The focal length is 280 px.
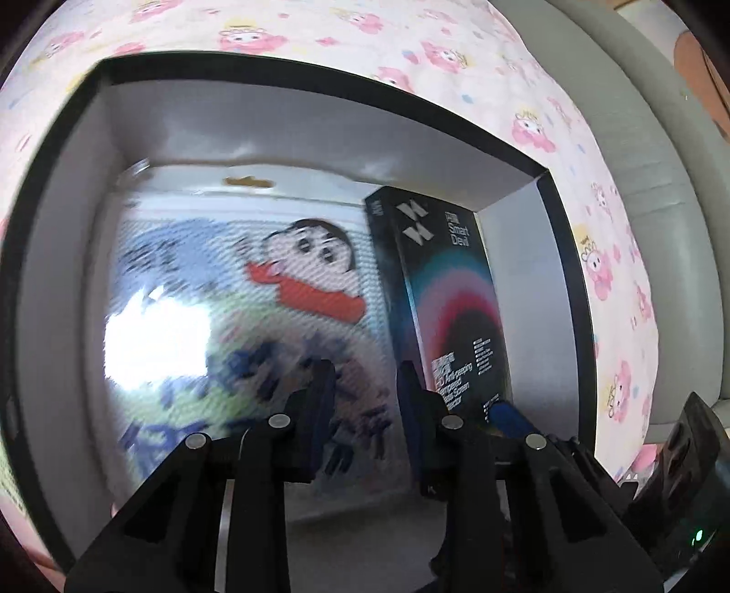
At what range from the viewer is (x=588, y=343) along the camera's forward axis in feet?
0.496

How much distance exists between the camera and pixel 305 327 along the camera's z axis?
12.9 cm

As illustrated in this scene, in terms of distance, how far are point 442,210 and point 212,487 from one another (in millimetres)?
189

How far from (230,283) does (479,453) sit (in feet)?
0.387

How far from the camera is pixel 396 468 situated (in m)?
0.137

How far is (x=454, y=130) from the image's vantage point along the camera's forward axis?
134 millimetres

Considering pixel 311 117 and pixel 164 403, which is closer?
pixel 164 403

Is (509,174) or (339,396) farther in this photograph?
(509,174)

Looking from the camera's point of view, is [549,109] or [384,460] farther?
[549,109]

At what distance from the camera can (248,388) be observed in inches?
4.45

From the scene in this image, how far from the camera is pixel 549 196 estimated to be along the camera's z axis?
0.176 m

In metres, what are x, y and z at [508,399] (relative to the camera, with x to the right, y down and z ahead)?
(0.110, 0.077, 0.183)

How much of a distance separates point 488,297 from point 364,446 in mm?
128

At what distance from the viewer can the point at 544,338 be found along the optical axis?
188mm

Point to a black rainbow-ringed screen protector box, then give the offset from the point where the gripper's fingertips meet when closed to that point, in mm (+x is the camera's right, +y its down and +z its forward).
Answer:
(450, 292), offset (51, -38, 29)

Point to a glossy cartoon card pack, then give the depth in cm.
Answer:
(237, 292), 11.9 cm

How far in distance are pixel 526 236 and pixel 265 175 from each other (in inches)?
7.86

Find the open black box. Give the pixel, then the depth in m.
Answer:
(566, 256), 0.168 m

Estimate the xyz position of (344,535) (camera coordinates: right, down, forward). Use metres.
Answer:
(-0.012, 0.150, 0.130)

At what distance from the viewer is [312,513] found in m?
0.111
